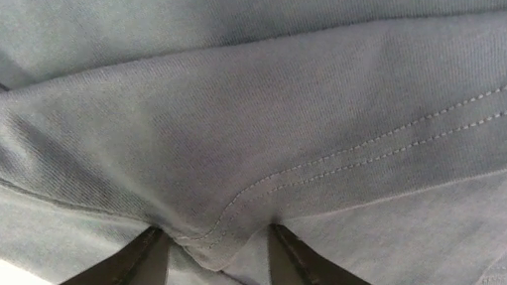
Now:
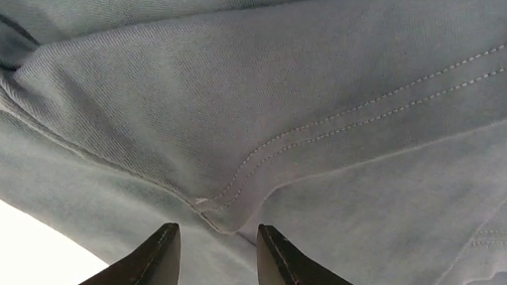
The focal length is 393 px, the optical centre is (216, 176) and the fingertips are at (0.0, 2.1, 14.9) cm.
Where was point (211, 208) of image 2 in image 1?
[198, 247]
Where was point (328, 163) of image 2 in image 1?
[324, 204]
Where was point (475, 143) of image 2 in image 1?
[485, 180]
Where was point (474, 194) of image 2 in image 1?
[485, 231]
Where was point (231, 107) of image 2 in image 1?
[214, 151]
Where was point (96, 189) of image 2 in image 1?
[75, 233]
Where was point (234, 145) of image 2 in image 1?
[221, 189]
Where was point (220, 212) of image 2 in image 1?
[208, 250]
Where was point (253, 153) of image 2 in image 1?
[240, 194]
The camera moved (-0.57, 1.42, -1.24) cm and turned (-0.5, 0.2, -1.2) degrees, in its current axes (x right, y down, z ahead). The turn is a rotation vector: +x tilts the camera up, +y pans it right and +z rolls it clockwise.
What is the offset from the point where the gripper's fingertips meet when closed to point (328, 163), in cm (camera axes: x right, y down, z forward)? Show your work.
In image 1: (324, 204)
Lens distortion: small
With the camera's turn undone = (324, 204) rotated by (0.5, -0.2, 1.2) degrees = (322, 203)
Shift in y = 203 - 163 = 40 px
Pixels from centre = 203 - 176 = 27 px
Depth = (focal length × move down - pixels from centre × move ahead) / shift = (393 × 1.42 - 27 × (-1.24)) / 40 = (558.06 - (-33.48)) / 40 = 591.54 / 40 = 14.8 cm
Right of the camera = (x - centre x) × depth / focal length = (328 - 216) × 14.8 / 393 = 4.2 cm
Down from the camera = (y - centre y) × depth / focal length = (163 - 176) × 14.8 / 393 = -0.5 cm
Offset = (right, down, depth) - fingertips = (4.2, -0.5, 14.8) - (0.0, 2.1, 14.9) = (4.2, -2.6, -0.1) cm
Between the fingers? no
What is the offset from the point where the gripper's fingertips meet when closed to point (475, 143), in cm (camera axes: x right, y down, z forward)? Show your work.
In image 1: (485, 180)
Lens distortion: small
With the camera's turn undone = (485, 180) rotated by (0.5, -0.2, 1.2) degrees = (483, 182)
Shift in y = 182 - 143 = 39 px
Pixels from centre = 182 - 176 = 6 px
Depth = (focal length × move down - pixels from centre × move ahead) / shift = (393 × 1.42 - 6 × (-1.24)) / 39 = (558.06 - (-7.44)) / 39 = 565.5 / 39 = 14.5 cm
Right of the camera = (x - centre x) × depth / focal length = (475 - 216) × 14.5 / 393 = 9.6 cm
Down from the camera = (y - centre y) × depth / focal length = (143 - 176) × 14.5 / 393 = -1.2 cm
Offset = (right, down, depth) - fingertips = (9.6, -1.2, 14.5) - (0.0, 2.1, 14.9) = (9.6, -3.3, -0.4) cm
Between the fingers? no
